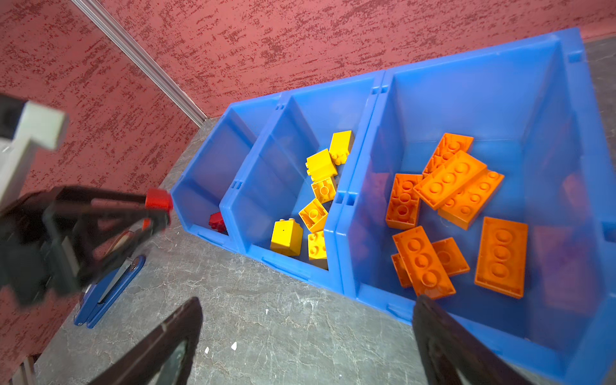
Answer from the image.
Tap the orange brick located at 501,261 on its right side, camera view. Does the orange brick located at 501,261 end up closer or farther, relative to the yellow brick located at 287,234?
Closer
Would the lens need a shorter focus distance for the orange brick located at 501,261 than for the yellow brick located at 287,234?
Yes
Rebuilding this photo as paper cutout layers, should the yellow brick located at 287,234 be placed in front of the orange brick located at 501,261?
No
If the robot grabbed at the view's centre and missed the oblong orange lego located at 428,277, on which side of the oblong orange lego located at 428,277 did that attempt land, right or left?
Left
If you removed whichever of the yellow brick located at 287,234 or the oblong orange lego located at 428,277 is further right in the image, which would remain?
The yellow brick
